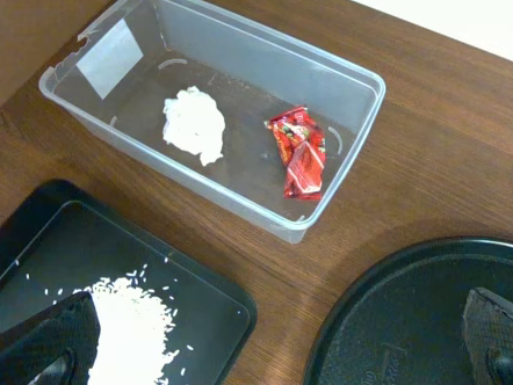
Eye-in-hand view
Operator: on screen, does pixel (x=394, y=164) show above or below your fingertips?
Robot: above
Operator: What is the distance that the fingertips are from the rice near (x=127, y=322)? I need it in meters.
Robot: 0.331 meters
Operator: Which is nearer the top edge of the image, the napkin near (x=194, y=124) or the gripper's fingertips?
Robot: the napkin near (x=194, y=124)
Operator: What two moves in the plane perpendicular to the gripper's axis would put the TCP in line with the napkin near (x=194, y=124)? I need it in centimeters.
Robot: left by 10.4 centimeters, down by 6.4 centimeters
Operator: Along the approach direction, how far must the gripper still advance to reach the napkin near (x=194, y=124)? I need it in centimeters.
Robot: 34.3 centimeters
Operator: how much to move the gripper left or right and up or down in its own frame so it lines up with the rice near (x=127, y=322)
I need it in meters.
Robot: left by 0.154 meters, down by 0.218 meters
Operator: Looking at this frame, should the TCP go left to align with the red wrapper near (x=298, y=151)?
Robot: no
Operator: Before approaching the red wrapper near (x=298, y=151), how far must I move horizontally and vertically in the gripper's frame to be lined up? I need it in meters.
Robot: right by 0.015 meters, down by 0.086 meters
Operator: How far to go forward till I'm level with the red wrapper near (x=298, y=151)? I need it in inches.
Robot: 12.5 inches
